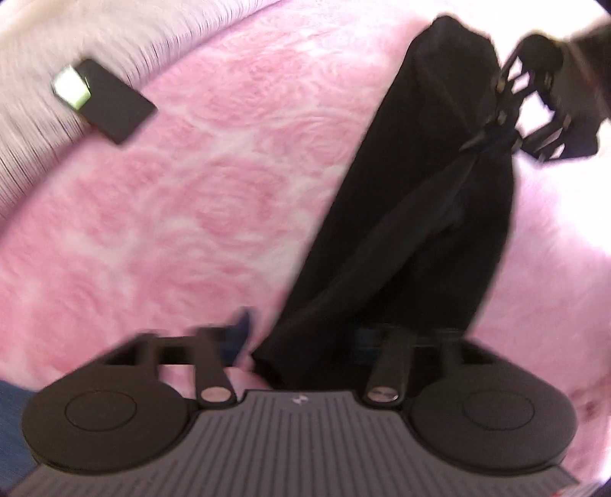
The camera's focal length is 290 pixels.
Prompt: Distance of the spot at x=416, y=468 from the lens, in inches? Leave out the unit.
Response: 1.3

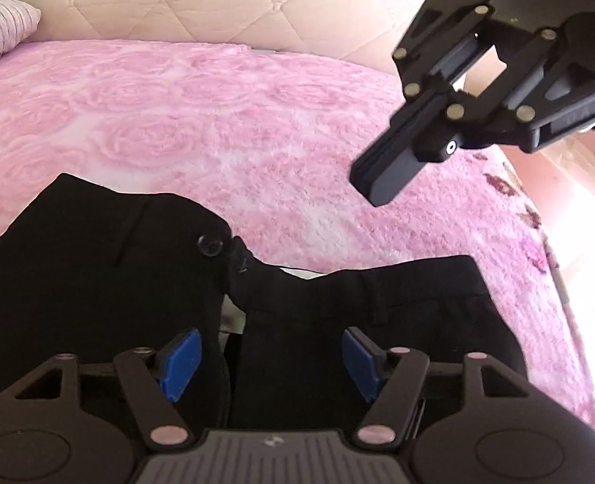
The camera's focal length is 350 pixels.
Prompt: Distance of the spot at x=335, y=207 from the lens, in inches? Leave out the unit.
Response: 13.3

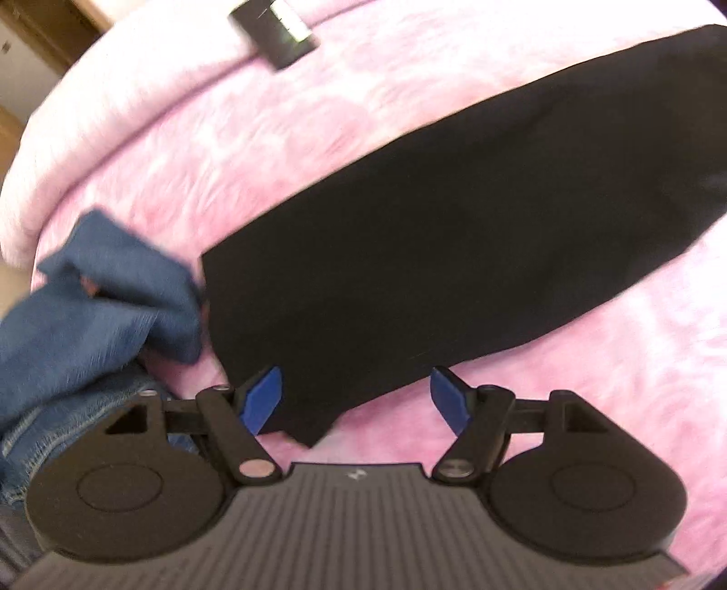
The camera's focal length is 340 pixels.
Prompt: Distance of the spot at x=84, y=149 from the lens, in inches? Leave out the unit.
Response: 15.9

